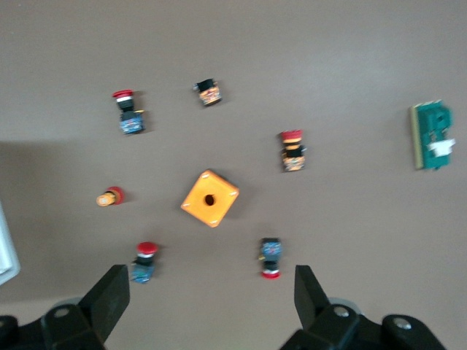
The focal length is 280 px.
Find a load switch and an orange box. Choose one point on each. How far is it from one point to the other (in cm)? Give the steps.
Load switch: pixel (432, 135), depth: about 50.4 cm
Orange box: pixel (210, 198), depth: about 51.6 cm
Gap in the image plane: about 41.6 cm
Depth gap = 51.6 - 50.4 = 1.2 cm
Total distance = sqrt(gap in the image plane^2 + depth gap^2) = sqrt(41.6^2 + 1.2^2) = 41.6 cm
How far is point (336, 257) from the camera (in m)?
0.58
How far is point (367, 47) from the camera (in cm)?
51.6
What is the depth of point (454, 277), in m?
0.58
